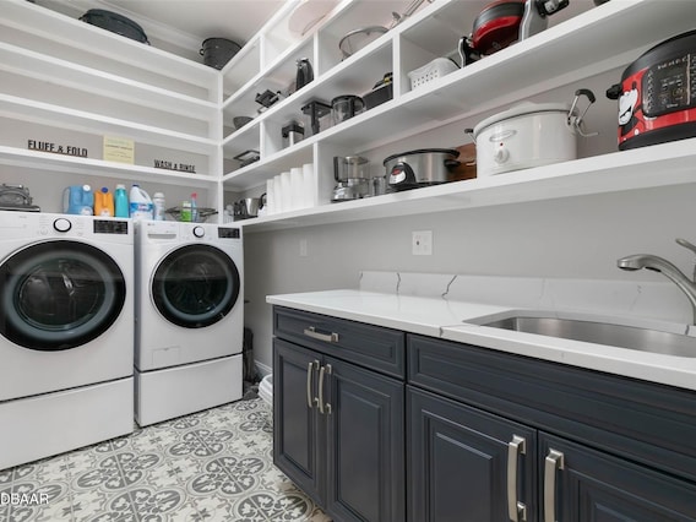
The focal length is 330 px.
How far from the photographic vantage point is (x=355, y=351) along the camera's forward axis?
1.15 meters

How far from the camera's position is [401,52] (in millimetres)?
1369

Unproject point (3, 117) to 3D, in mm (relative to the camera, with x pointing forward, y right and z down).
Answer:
(2099, -2254, -940)

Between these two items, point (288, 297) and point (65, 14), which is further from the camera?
point (65, 14)

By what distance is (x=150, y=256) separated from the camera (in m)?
2.03

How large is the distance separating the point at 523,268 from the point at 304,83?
1.56 meters

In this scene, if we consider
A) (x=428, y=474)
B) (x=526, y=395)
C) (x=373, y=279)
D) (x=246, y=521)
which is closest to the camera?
(x=526, y=395)

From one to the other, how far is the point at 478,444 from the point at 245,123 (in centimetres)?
262

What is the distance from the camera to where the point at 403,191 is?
1.35 meters

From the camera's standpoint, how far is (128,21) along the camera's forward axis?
233cm

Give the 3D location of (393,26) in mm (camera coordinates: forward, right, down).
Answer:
(1430, 199, -1024)

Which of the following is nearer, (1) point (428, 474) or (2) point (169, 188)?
(1) point (428, 474)

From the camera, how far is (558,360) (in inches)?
27.0

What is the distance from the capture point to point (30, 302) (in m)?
1.67

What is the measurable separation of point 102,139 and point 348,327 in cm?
256

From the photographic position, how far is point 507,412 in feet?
2.54

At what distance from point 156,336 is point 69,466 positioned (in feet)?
2.41

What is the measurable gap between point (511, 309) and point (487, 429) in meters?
0.53

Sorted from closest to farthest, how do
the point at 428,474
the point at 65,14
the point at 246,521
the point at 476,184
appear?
1. the point at 428,474
2. the point at 476,184
3. the point at 246,521
4. the point at 65,14

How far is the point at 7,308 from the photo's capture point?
1582 mm

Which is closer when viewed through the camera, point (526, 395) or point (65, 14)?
point (526, 395)

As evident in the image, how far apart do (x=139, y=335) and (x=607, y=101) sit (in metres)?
2.60

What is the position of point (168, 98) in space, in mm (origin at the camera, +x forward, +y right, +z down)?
(2506, -1390, -1255)
